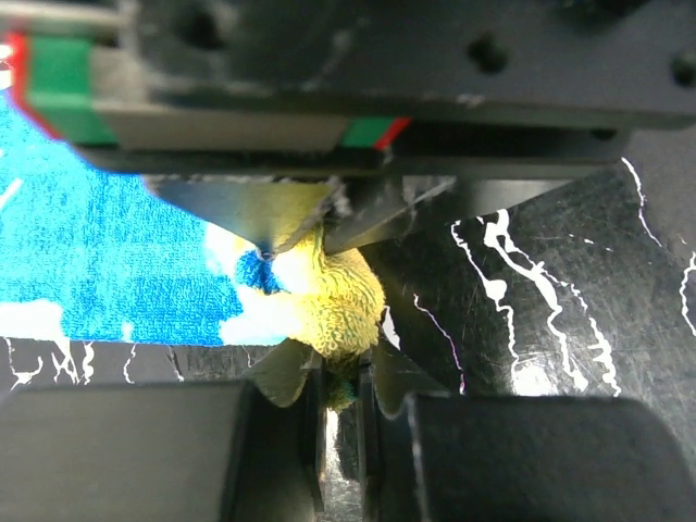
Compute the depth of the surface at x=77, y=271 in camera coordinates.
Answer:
Approximately 0.181 metres
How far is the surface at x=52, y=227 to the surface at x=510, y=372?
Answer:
Approximately 0.200 metres
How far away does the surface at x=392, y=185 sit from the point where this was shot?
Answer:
Approximately 0.066 metres
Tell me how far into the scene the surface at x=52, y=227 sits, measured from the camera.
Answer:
Approximately 0.188 metres
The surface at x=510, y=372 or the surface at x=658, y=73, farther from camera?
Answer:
The surface at x=510, y=372
